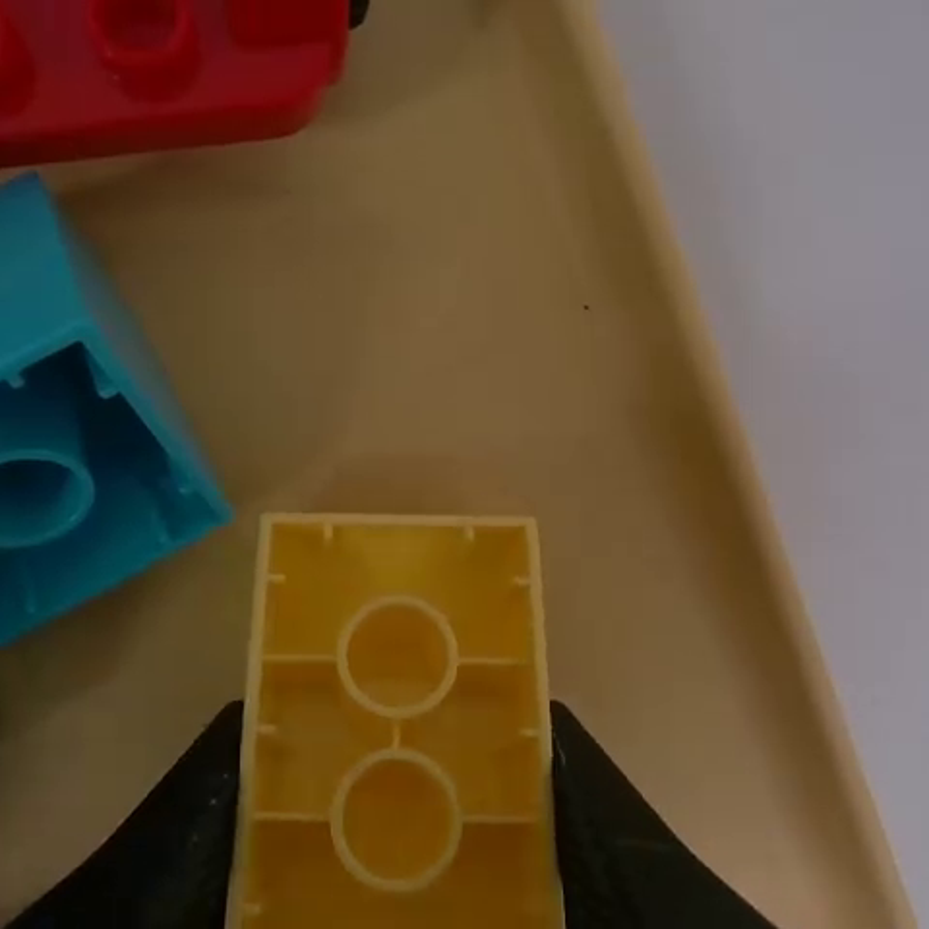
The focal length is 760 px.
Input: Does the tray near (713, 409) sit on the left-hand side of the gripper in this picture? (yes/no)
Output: No
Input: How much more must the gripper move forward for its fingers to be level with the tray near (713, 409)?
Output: Roughly 2.5 centimeters
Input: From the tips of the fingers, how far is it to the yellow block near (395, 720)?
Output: Roughly 1.7 centimeters
